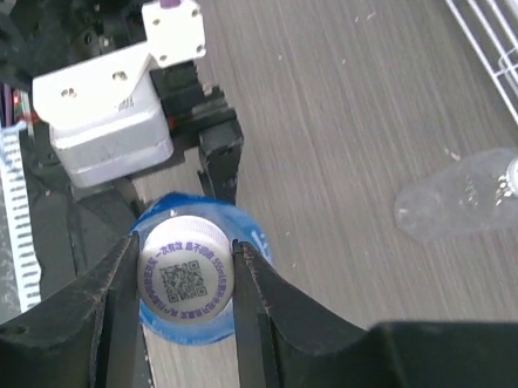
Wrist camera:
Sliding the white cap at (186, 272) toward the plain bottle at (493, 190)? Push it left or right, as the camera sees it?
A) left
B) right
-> B
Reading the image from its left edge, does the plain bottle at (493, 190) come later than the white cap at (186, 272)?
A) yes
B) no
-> A
